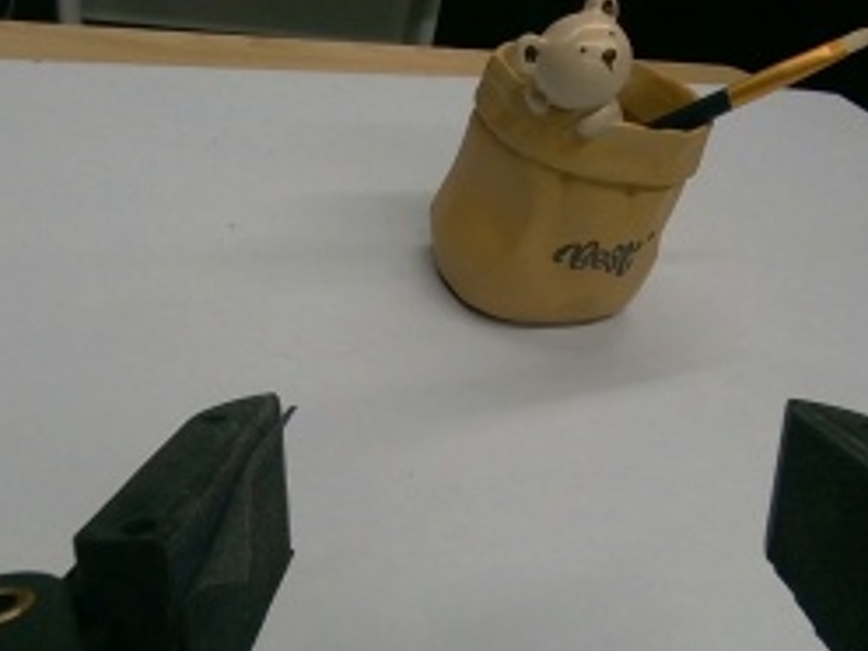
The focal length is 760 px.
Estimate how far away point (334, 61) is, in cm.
46.9
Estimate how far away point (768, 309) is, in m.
0.336
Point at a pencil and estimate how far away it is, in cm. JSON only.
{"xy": [771, 78], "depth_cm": 23.8}
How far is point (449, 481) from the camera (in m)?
0.213
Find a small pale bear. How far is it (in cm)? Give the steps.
Position in the image: (575, 61)
Opposite edges: (530, 84), (630, 53)
Span in the image = sqrt((630 - 530)^2 + (84 - 53)^2) = 105 px
Real span ≈ 2.9 cm
Distance = focal length * real span / span in the image = 760 * 2.9 / 105 = 21.0 cm
